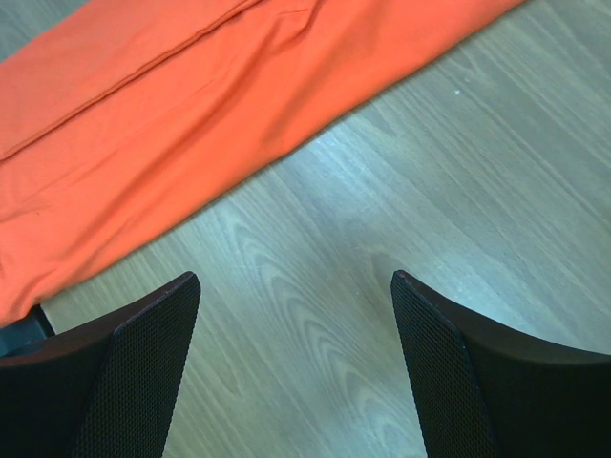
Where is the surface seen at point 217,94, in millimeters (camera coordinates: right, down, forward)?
(-74, -110, 302)

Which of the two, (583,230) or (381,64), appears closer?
(583,230)

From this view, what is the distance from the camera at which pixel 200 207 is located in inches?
11.86

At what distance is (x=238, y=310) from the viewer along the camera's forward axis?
286 millimetres

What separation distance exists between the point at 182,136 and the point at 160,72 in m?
0.067

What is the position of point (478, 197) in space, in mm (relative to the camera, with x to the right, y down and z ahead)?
(117, -23, 256)

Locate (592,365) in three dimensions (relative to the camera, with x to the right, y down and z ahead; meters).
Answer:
(0.034, 0.016, 0.044)

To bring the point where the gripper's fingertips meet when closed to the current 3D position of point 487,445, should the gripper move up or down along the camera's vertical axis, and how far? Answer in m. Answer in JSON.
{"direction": "down", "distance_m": 0.022}

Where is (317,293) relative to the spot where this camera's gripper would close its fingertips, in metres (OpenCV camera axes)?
(0.013, 0.026, 0.125)

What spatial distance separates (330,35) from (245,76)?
0.073 meters

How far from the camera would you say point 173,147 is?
0.309 meters

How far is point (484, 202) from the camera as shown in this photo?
25.5 cm

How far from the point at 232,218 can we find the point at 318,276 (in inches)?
3.24

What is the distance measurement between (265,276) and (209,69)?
179 millimetres

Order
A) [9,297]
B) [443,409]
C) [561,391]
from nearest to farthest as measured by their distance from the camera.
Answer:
[561,391], [443,409], [9,297]

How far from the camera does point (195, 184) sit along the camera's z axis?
30.0 centimetres

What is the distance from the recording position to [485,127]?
260mm

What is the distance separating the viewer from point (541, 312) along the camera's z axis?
0.785 ft

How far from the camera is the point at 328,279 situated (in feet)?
0.895

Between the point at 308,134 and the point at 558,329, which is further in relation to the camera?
the point at 308,134

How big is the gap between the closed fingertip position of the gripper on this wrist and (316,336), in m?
0.134

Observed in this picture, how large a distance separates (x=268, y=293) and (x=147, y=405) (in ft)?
0.595

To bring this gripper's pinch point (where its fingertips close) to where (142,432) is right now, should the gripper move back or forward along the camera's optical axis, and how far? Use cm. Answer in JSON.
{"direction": "back", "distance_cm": 5.1}

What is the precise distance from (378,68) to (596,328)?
226mm

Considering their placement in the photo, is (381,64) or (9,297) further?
(9,297)

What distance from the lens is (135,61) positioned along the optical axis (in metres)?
0.329

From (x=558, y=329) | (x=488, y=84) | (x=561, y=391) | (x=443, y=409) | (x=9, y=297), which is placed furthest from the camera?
(x=9, y=297)
